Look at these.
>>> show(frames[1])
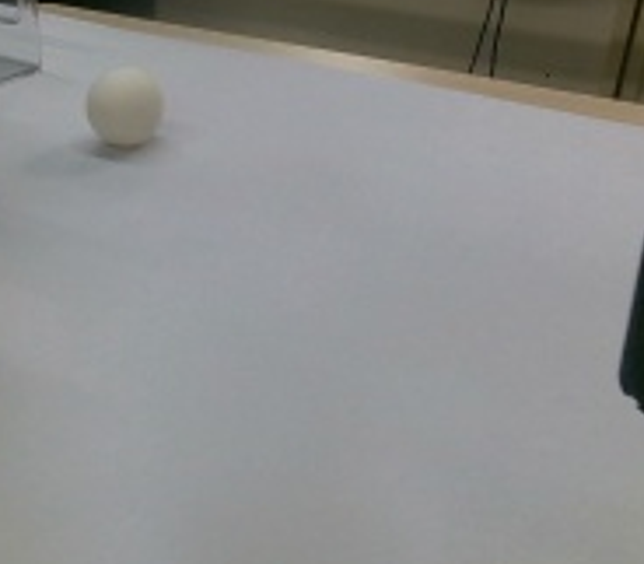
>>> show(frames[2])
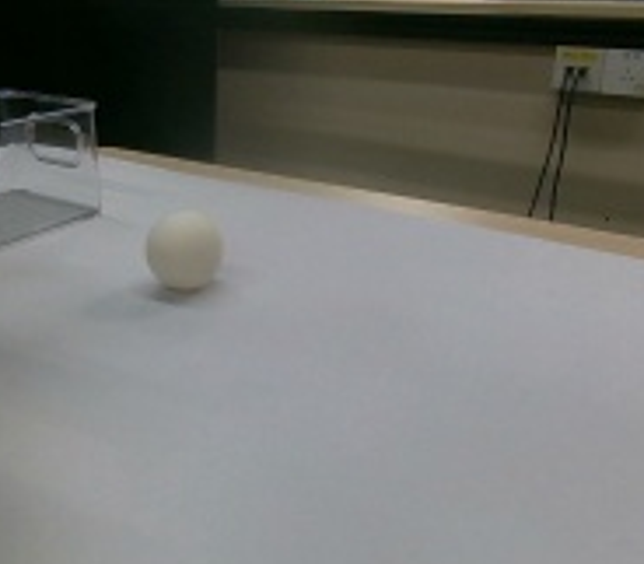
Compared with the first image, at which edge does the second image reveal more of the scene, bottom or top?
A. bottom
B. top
B.
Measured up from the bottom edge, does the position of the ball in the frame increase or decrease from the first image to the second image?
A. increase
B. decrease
B.
